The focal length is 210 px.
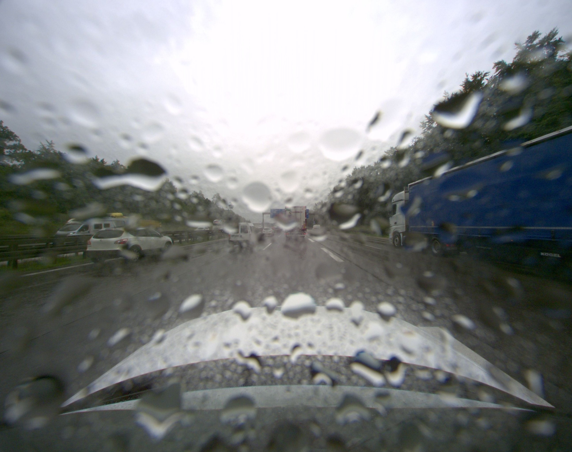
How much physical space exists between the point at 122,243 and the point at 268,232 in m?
26.2

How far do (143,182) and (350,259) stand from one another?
3374 inches

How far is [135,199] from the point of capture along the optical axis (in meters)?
64.9

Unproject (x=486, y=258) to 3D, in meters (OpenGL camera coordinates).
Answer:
(7.07, -1.19, -7.72)

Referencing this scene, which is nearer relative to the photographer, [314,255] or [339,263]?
[339,263]

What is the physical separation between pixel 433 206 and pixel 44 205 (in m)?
59.7

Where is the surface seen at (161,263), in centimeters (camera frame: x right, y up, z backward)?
(-693, -209, -1157)

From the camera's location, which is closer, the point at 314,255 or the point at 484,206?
the point at 484,206

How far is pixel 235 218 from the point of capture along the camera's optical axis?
1571cm

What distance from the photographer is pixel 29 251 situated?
27.2 feet

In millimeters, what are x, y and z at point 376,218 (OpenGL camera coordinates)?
(27205, 1909, -67326)

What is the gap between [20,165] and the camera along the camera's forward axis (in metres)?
44.9

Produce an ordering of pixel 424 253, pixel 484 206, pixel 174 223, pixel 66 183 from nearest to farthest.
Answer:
1. pixel 484 206
2. pixel 424 253
3. pixel 66 183
4. pixel 174 223

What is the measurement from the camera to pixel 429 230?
10.8 meters

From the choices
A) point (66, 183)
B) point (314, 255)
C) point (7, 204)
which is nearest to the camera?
point (314, 255)

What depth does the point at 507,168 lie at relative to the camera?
6.89 metres

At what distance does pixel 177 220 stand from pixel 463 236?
84.2 m

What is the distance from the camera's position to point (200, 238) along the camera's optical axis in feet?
83.6

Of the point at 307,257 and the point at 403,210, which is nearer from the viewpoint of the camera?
the point at 403,210

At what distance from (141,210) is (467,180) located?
84.9 meters

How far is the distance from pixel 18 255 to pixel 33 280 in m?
1.13

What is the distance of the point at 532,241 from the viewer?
20.5ft

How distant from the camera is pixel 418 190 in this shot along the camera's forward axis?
11850mm
